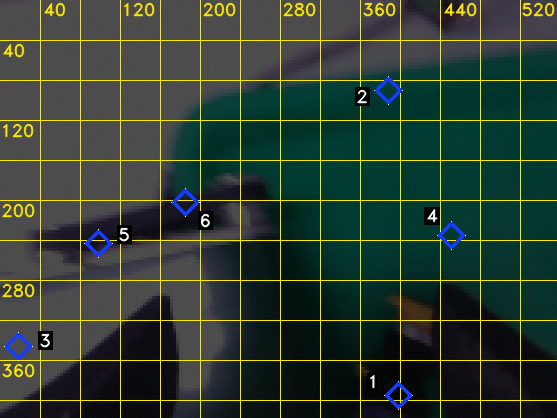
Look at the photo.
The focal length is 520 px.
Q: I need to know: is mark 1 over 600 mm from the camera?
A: No.
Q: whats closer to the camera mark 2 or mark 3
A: Mark 3.
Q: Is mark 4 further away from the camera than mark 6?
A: Yes.
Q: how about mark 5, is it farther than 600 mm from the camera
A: No.
